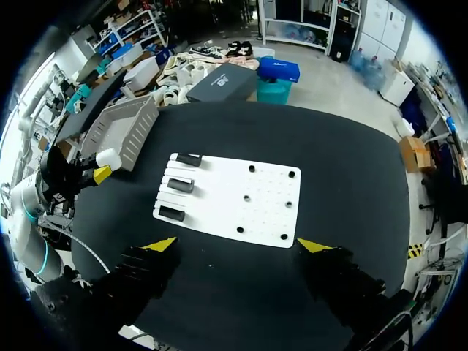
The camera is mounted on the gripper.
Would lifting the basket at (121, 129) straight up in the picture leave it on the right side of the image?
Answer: No
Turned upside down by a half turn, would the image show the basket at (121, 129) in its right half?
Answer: Yes
